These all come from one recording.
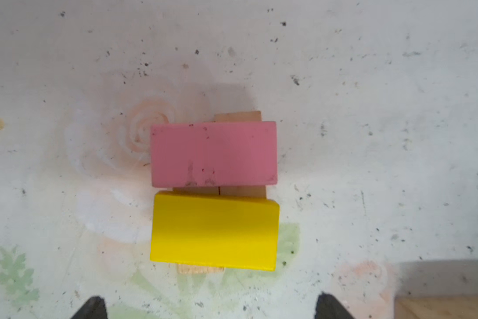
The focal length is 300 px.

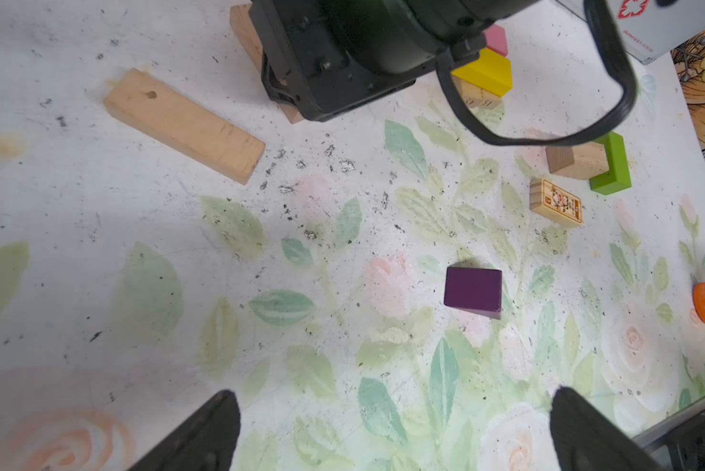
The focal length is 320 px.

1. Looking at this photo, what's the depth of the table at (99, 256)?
about 162 mm
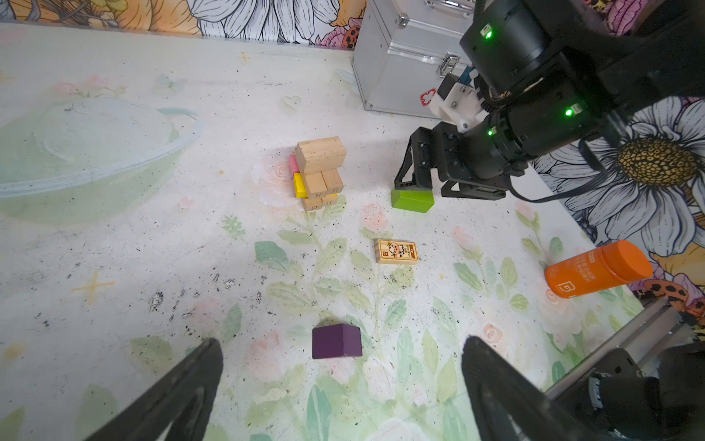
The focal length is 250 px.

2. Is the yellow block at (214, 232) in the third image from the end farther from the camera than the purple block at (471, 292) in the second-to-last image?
no
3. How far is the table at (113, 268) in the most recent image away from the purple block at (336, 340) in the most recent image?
about 246 mm
